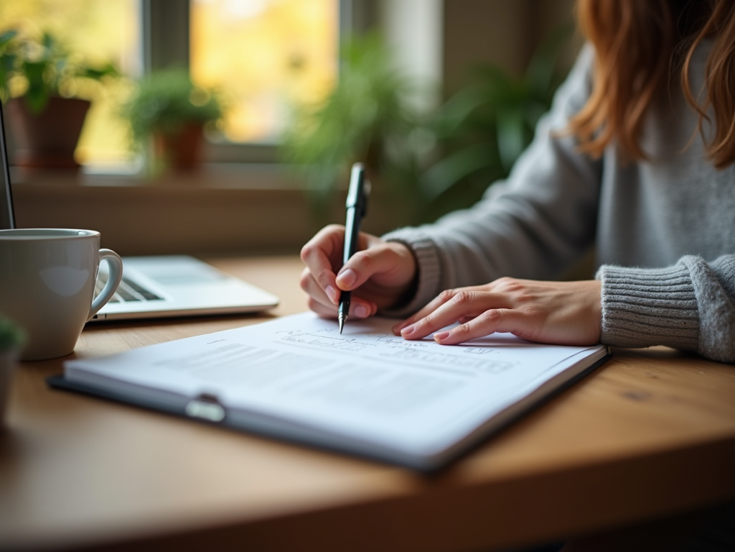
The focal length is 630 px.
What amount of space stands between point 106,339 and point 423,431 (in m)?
0.38

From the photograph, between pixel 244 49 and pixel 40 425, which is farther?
pixel 244 49

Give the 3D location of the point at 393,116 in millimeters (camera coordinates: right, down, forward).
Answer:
(64, -388, 1537)

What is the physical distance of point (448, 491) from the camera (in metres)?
0.31

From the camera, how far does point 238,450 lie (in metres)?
0.35

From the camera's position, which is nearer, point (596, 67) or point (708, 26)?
point (708, 26)

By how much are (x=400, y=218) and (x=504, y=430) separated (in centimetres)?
126

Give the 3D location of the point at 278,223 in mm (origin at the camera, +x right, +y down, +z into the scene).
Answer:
(-209, -122, 1478)

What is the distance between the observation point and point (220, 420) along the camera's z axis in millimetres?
383

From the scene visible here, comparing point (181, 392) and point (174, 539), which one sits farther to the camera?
point (181, 392)

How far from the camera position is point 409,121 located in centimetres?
156

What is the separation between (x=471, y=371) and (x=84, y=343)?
0.35 meters

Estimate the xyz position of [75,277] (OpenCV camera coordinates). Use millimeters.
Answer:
(-238, 1, 513)

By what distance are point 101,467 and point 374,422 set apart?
0.15 meters

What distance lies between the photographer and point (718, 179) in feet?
2.68

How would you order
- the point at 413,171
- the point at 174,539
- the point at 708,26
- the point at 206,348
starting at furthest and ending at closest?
1. the point at 413,171
2. the point at 708,26
3. the point at 206,348
4. the point at 174,539

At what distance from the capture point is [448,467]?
13.1 inches

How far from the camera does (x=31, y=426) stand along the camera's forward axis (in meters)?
0.39

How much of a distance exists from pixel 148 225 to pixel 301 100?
1.79 feet

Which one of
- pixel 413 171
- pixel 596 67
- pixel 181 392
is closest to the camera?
pixel 181 392

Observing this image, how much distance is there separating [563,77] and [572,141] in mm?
700

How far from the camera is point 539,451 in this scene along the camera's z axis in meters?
0.35

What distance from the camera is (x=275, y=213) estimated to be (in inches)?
57.9
